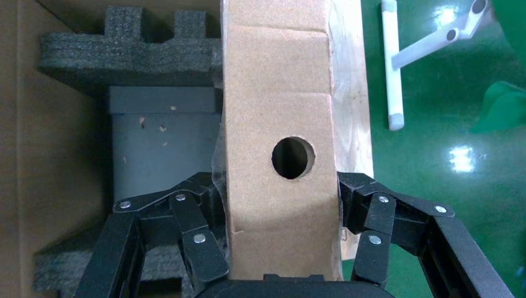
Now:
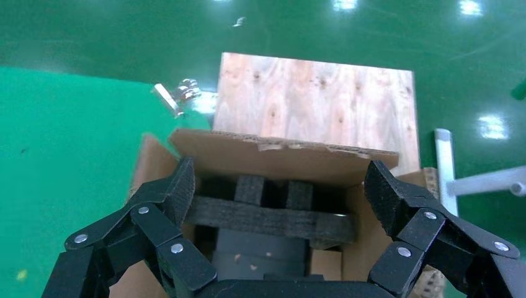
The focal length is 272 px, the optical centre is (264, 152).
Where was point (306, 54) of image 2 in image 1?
out of view
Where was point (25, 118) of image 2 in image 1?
out of view
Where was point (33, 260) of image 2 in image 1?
out of view
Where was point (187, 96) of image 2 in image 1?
out of view
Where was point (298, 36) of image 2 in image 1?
out of view
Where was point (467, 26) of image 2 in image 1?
out of view
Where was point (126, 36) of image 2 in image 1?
out of view
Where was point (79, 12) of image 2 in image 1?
out of view
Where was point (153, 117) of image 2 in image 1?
out of view
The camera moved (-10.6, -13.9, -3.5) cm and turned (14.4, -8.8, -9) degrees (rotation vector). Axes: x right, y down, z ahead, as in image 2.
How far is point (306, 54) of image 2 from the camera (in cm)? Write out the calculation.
Match in image 1: out of view, so can't triangulate
Depth ≈ 50.0 cm
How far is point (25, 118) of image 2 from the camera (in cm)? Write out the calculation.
Match in image 1: out of view, so can't triangulate
Depth ≈ 46.7 cm
